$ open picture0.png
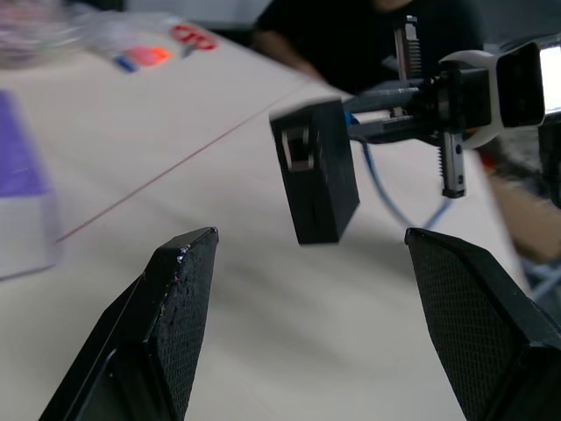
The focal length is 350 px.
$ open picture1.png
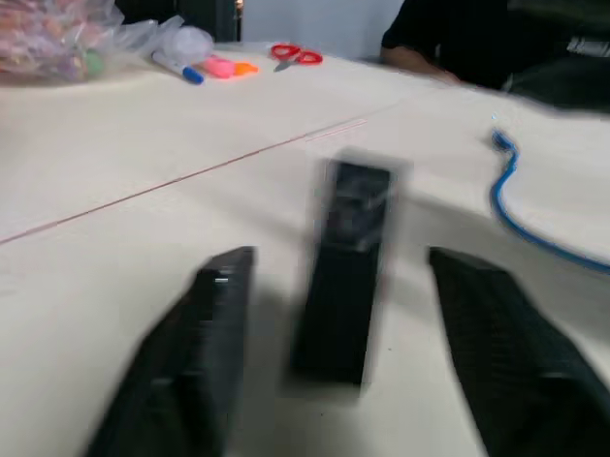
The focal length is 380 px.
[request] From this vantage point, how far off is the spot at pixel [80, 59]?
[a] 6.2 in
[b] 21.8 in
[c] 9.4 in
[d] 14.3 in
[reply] d
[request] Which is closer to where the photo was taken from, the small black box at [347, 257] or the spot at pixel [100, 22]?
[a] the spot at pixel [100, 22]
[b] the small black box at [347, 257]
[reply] b
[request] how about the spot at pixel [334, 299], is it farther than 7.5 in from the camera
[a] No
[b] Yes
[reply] a
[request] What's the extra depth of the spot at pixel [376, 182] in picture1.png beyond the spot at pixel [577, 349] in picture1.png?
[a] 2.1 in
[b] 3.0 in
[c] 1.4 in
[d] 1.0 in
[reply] c
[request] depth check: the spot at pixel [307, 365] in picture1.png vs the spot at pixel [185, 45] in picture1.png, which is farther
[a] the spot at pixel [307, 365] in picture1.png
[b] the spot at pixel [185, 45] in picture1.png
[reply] b
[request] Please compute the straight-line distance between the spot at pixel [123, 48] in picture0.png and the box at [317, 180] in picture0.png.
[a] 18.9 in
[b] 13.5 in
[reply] a
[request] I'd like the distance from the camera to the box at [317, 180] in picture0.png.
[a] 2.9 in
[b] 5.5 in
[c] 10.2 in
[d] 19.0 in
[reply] b
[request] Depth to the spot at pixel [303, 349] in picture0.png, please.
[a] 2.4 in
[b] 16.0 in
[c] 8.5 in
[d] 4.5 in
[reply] c
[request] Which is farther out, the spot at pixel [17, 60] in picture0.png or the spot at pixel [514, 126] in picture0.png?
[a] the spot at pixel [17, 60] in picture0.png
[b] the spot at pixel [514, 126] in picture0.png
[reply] a
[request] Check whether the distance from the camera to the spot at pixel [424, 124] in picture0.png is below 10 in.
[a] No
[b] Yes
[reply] b
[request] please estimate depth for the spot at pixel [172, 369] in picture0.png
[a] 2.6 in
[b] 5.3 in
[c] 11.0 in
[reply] a
